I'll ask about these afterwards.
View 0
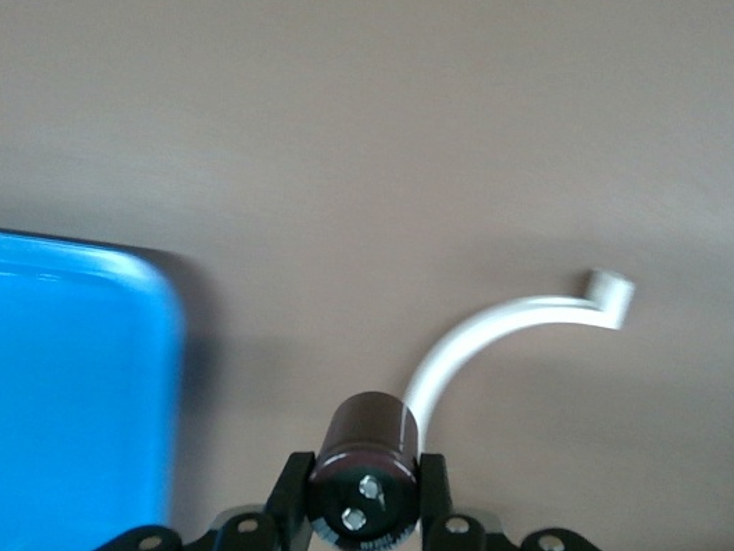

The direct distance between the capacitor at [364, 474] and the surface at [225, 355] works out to 18 centimetres.
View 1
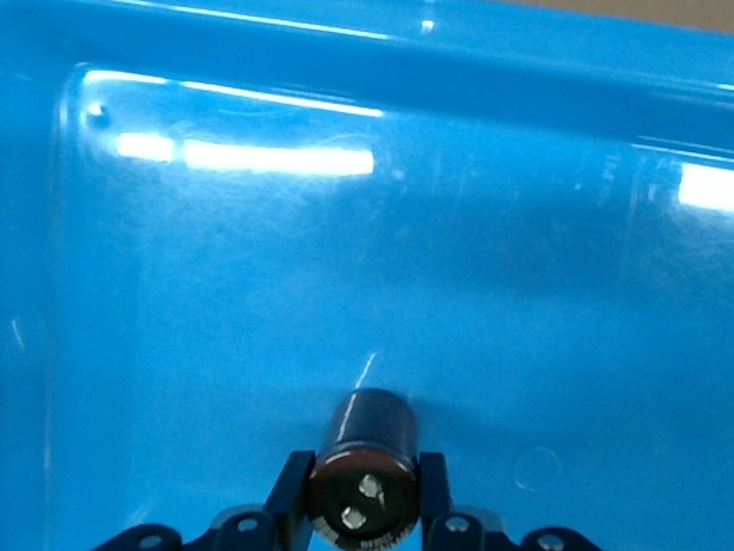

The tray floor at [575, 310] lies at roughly 17 centimetres from the camera.
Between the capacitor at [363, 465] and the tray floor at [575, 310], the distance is 8 centimetres.
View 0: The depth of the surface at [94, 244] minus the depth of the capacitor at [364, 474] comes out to 16 centimetres.
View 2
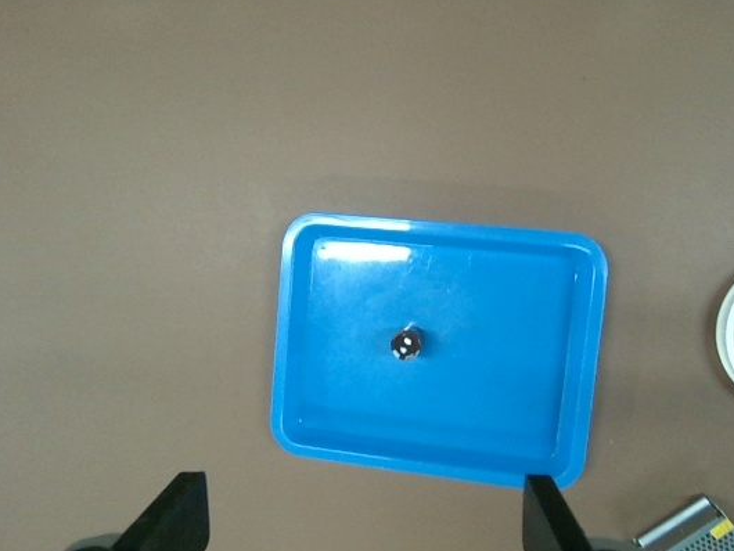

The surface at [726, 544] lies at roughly 49 centimetres from the camera.
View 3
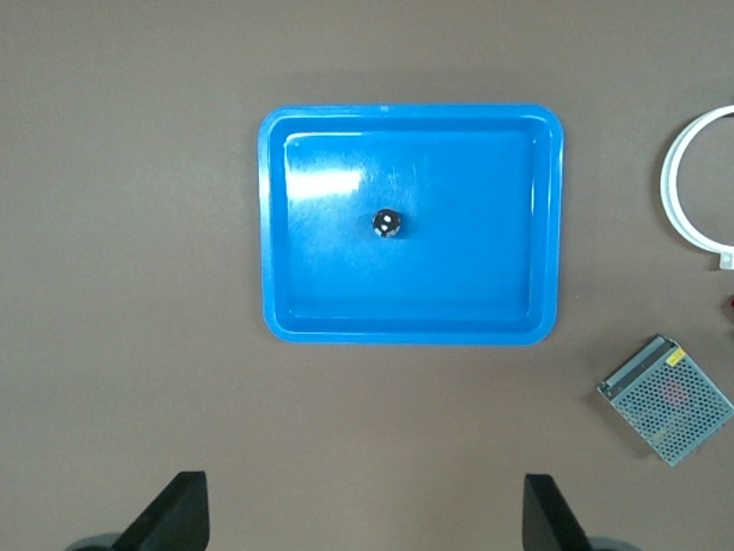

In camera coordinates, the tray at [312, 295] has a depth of 64 centimetres.
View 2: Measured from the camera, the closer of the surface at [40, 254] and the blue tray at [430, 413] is the blue tray at [430, 413].
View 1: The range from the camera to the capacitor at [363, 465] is 14 centimetres.
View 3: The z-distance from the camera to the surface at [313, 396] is 66 centimetres.
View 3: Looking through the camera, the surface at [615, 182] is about 60 centimetres away.
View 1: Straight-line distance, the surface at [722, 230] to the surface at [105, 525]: 23 centimetres.
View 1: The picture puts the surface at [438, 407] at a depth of 18 centimetres.
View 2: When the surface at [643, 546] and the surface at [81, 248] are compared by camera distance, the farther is the surface at [81, 248].
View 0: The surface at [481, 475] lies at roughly 29 centimetres from the camera.
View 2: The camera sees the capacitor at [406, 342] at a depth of 54 centimetres.
